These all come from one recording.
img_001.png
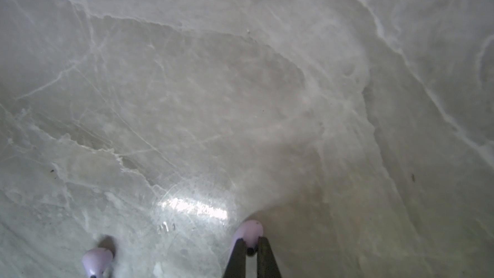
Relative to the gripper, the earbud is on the left.
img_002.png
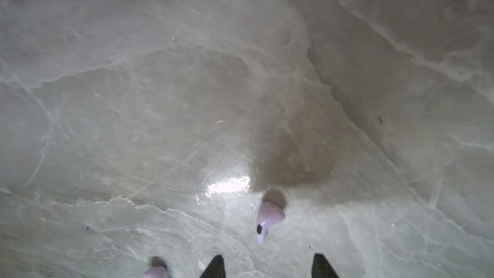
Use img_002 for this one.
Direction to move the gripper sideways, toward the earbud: left.
